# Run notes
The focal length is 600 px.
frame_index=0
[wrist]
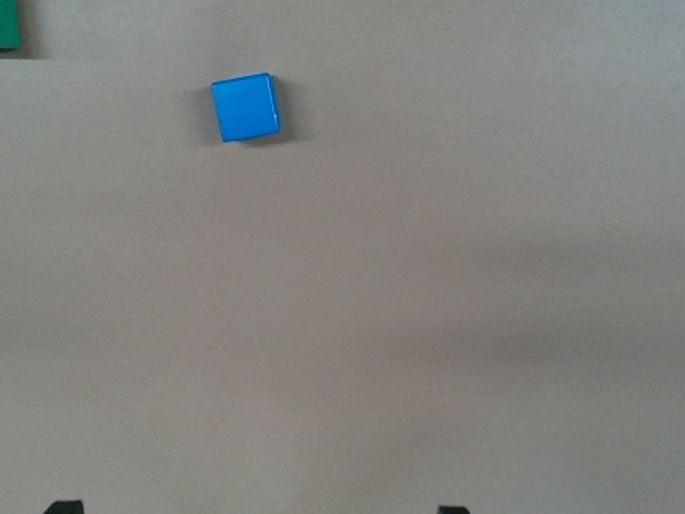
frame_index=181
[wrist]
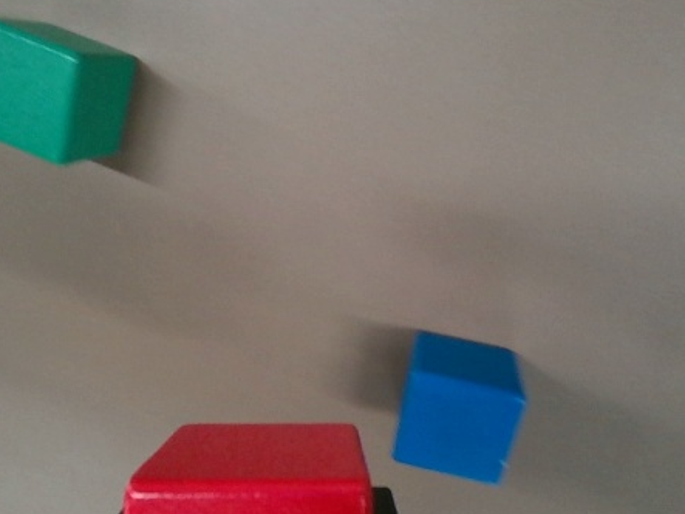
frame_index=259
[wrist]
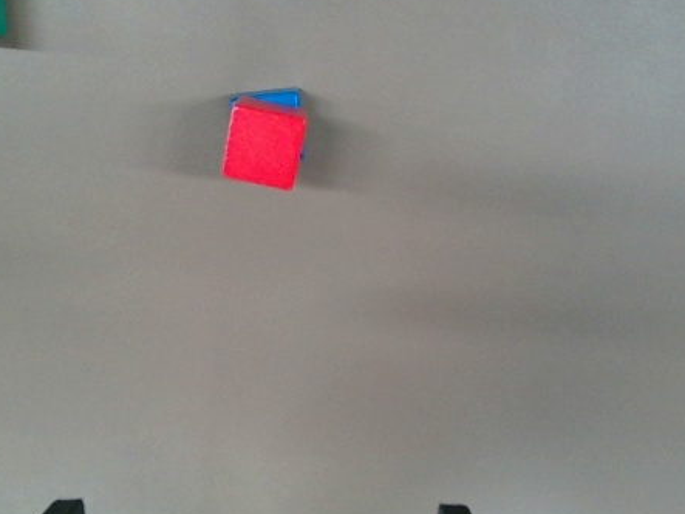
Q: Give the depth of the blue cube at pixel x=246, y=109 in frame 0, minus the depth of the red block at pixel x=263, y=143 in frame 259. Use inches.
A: 4 inches
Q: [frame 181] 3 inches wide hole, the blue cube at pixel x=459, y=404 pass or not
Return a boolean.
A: true
